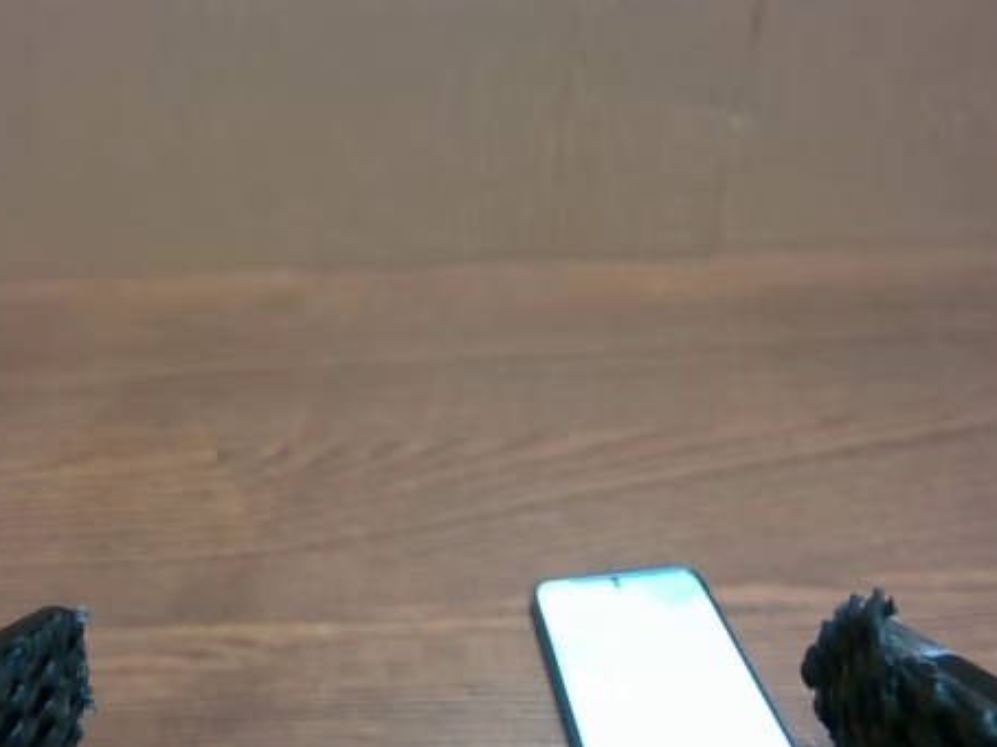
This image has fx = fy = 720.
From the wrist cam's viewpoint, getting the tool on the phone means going down.
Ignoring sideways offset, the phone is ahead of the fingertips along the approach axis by 10.8 centimeters.
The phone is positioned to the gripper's right.
